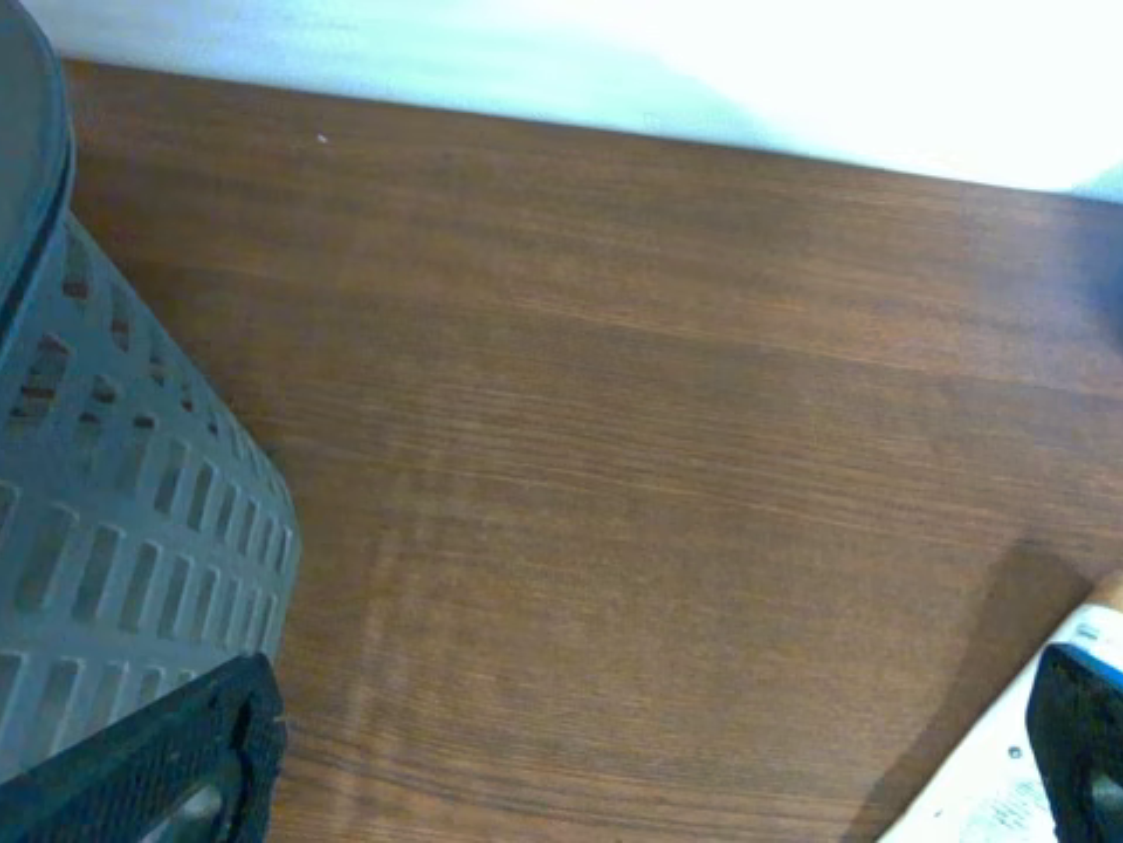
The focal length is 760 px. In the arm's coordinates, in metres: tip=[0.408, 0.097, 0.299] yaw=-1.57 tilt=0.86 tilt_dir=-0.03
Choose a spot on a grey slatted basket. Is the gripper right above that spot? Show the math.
Grey slatted basket: pixel (106, 539)
Going straight down, the gripper lands at: (636, 734)
Gap right in the image ~ -0.160 m
Gap up in the image ~ 0.048 m
Image right, in the arm's axes = (cos(yaw), sin(yaw)) = (cos(-1.57), sin(-1.57)) = (0.001, -1.000)
Image up, in the arm's axes = (-sin(yaw), cos(yaw)) = (1.000, 0.001)
Move = gap right * image right + gap up * image up = -0.160 * (0.001, -1.000) + 0.048 * (1.000, 0.001) = (0.048, 0.160) m
Goal = tip + move = (0.408, 0.097) + (0.048, 0.160) = (0.456, 0.257) m
Distance to move = sqrt(0.048**2 + 0.160**2) = 0.167 m
Lined up (within 0.02 m)? 0.167 >= 0.02, so no
